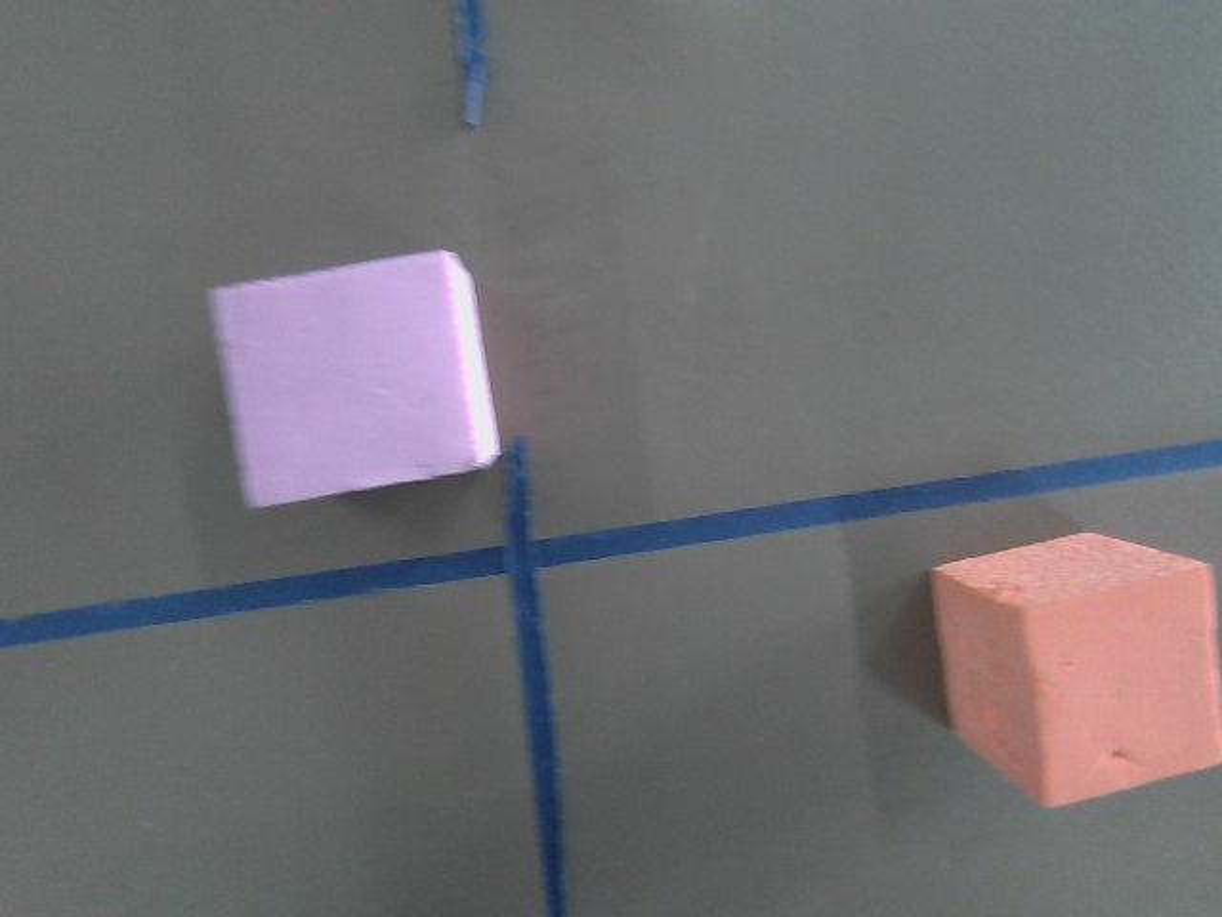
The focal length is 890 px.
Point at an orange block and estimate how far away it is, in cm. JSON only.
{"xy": [1079, 660], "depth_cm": 25.6}
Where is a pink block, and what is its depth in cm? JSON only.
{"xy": [354, 377], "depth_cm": 23.6}
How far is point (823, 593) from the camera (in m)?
0.312
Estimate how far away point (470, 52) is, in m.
0.289
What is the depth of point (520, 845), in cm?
30.9
